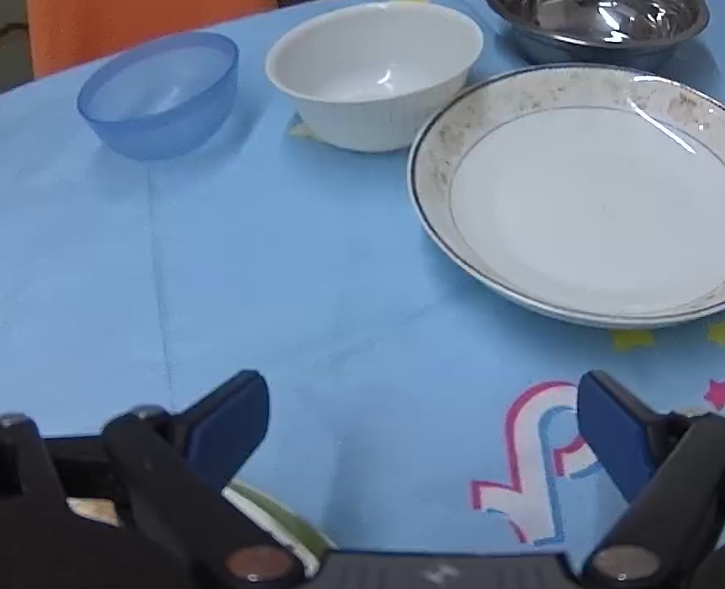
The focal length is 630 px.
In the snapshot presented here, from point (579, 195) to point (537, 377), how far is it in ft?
0.342

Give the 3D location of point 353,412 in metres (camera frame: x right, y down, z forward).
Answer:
(-0.004, 0.044, 0.229)

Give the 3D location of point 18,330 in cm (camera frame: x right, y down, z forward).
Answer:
(-17.0, 2.2, 27.4)

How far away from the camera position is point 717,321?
0.228 metres

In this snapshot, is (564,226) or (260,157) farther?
(260,157)

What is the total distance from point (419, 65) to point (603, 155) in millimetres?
124

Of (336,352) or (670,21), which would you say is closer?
(336,352)

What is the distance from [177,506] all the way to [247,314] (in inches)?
7.60

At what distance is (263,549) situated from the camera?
0.067 metres

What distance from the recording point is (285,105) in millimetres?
368

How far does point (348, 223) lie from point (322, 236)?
1.4 cm

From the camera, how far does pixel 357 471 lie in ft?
0.700

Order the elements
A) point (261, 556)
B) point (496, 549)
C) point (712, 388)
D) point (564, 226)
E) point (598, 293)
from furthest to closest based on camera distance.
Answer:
point (564, 226) → point (598, 293) → point (712, 388) → point (496, 549) → point (261, 556)

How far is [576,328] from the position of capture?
0.782 feet

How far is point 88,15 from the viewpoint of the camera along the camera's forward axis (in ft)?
2.545

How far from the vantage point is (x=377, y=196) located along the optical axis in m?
0.304

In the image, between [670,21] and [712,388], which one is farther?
[670,21]

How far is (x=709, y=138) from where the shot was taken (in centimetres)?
27.6

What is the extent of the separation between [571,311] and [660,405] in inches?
2.02

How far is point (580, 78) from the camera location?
1.010 ft

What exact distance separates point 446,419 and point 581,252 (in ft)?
0.327

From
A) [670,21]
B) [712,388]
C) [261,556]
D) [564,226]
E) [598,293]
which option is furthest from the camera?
[670,21]

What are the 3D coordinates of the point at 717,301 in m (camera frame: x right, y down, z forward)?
(0.129, 0.005, 0.203)
